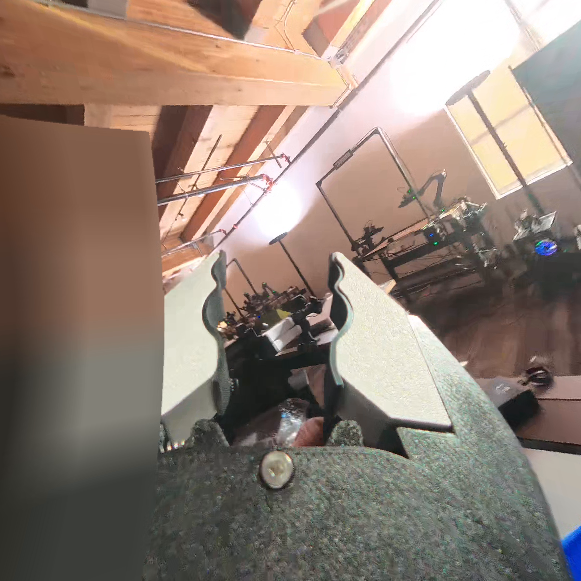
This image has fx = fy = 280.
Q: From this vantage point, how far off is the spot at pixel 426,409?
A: Roughly 0.07 metres.
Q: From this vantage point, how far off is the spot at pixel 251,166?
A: Roughly 4.72 metres.
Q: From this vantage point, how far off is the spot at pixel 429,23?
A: Roughly 2.82 metres.
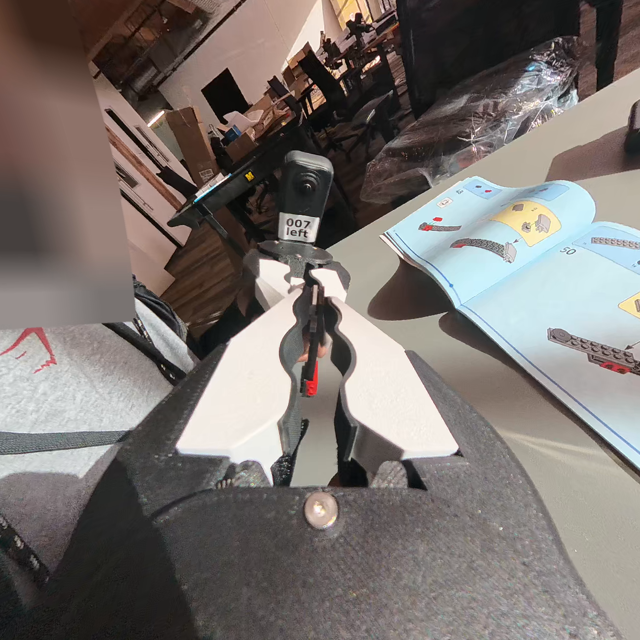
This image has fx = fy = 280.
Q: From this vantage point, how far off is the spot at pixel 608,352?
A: Roughly 0.17 metres.
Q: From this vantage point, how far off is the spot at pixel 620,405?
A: Roughly 0.15 metres.
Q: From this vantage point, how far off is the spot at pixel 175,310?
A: Roughly 3.32 metres.
